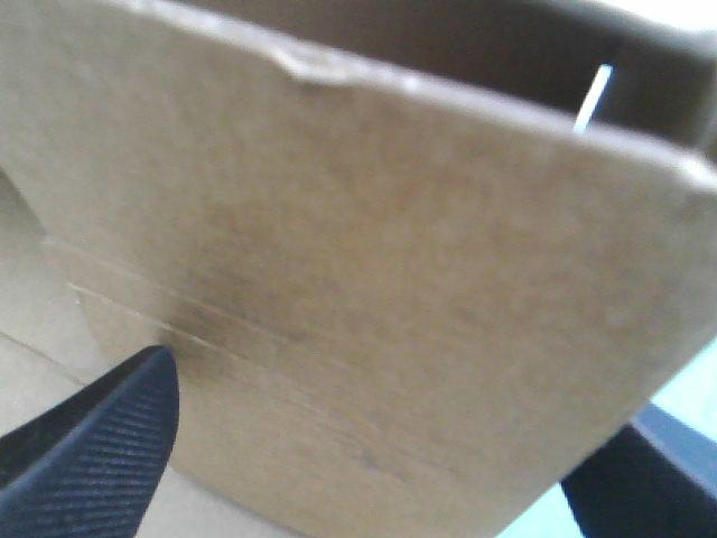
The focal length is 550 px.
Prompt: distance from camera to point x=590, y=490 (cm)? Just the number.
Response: 10

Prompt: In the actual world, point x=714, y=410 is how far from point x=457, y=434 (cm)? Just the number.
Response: 18

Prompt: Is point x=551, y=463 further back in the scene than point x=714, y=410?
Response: No.

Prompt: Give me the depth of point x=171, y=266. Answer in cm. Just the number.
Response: 10

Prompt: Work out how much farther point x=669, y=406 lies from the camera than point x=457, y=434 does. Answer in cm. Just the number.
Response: 13

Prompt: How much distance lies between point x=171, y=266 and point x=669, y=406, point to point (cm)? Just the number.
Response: 22

